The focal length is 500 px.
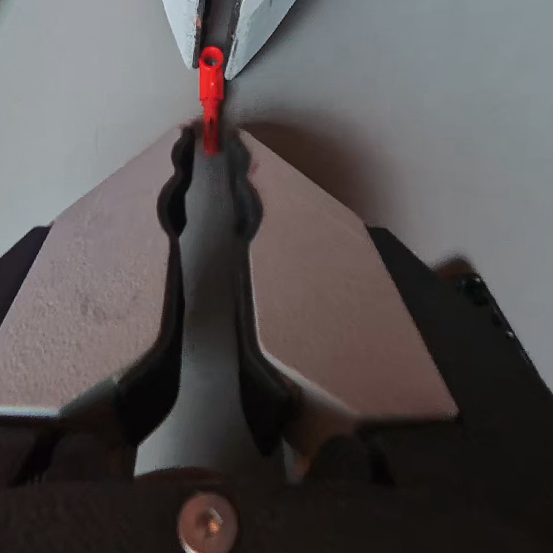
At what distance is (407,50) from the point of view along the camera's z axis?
0.510 ft

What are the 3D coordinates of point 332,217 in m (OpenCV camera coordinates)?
(0.010, -0.013, 0.099)

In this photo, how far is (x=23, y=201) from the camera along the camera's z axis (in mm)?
140

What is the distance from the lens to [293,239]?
0.308ft

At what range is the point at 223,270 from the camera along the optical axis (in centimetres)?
14.8

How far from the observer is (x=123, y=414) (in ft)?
0.24

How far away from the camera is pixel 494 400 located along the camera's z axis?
74mm

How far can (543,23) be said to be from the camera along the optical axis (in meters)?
0.16

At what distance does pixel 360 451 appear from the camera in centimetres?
6.8

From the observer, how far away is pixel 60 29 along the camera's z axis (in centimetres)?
14.0
